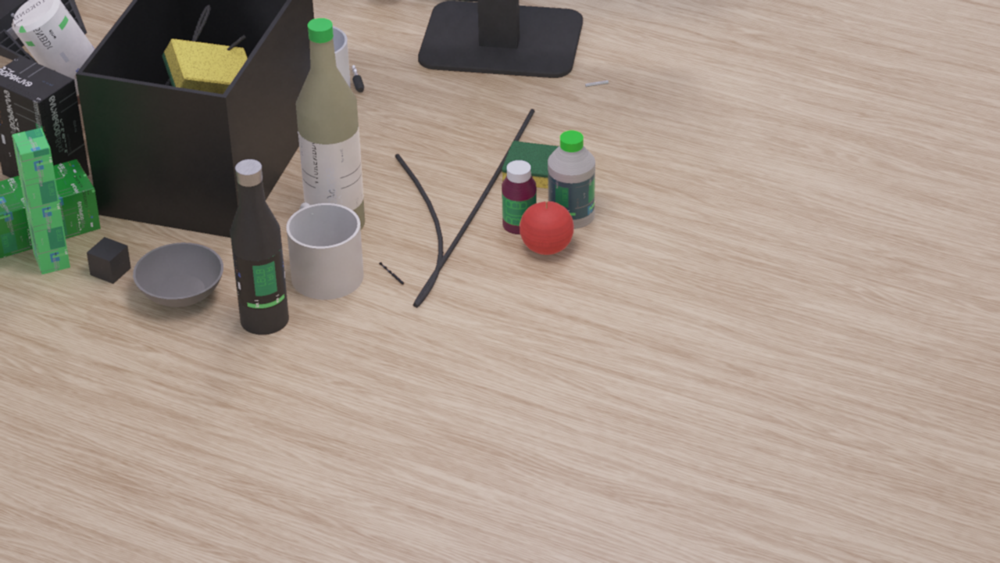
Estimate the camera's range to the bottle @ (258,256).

It's about 2.78 m away.

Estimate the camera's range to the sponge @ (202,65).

It's about 3.00 m away.

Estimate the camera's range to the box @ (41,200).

It's about 2.89 m away.

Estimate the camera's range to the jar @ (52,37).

It's about 3.11 m away.

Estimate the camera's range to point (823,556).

It's about 2.55 m away.

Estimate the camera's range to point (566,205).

It's about 2.99 m away.

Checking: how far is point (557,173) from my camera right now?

2.96 m.

